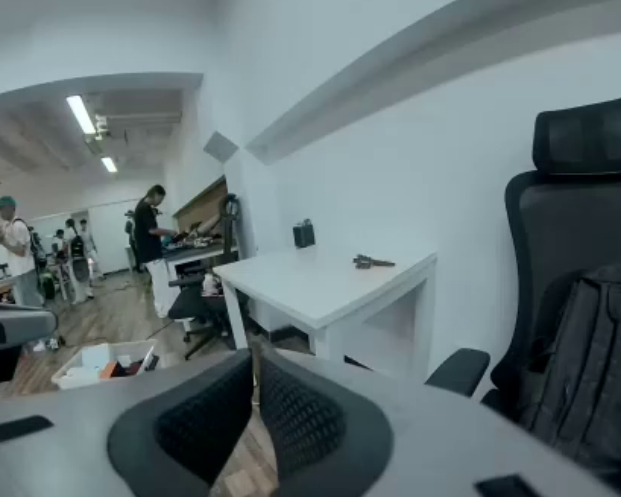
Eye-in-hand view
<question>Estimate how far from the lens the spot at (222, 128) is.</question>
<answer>around 1.518 meters</answer>
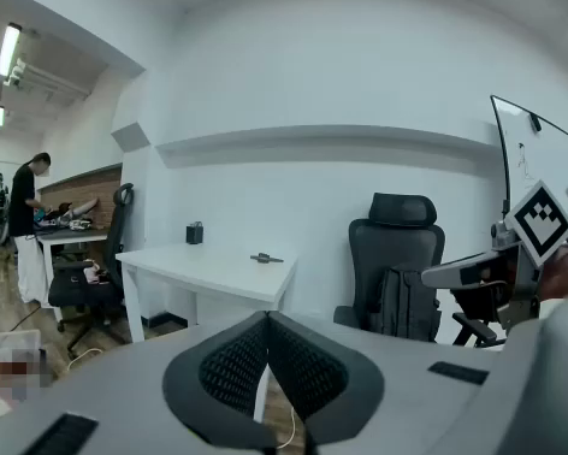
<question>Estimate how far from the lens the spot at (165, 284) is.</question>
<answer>around 1.466 meters</answer>
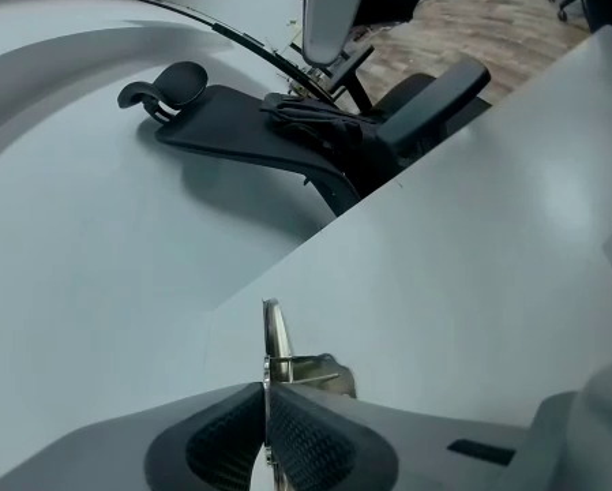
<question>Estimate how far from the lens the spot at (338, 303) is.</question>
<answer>around 0.168 meters</answer>
